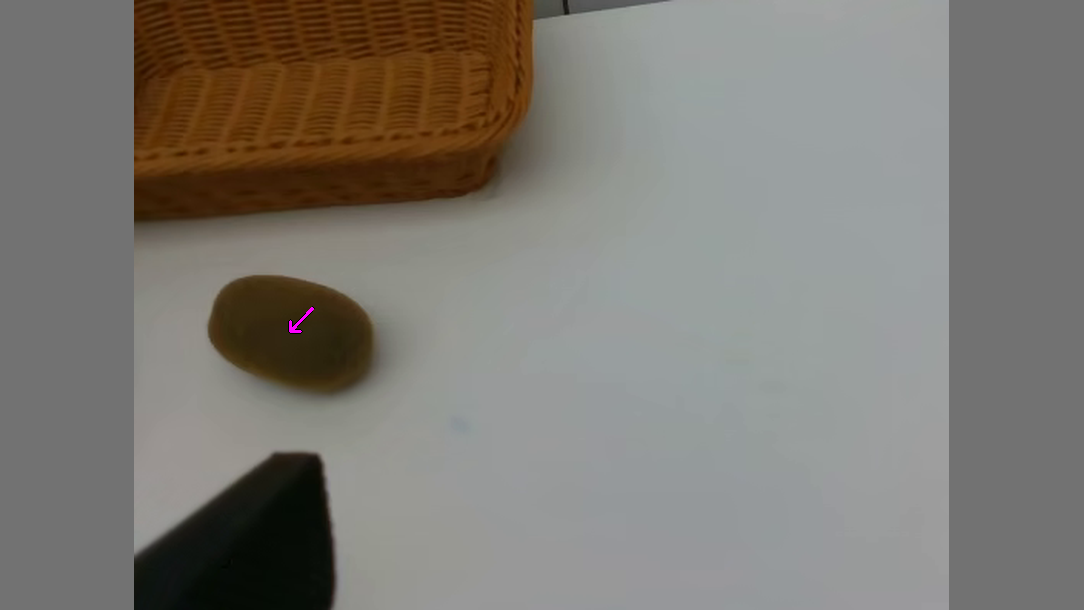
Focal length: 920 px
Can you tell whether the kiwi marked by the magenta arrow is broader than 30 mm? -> Yes.
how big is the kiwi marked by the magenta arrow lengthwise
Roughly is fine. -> 76 mm.
